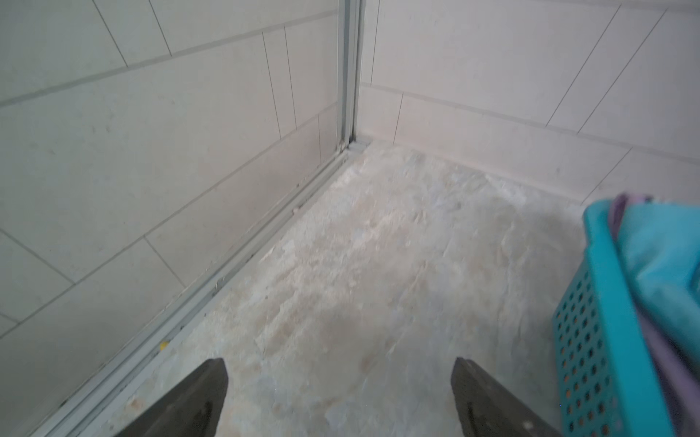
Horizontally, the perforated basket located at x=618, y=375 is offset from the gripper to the right.
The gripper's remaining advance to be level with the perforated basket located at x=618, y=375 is 10 millimeters.
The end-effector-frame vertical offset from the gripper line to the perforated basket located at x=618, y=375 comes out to 25 millimeters down.
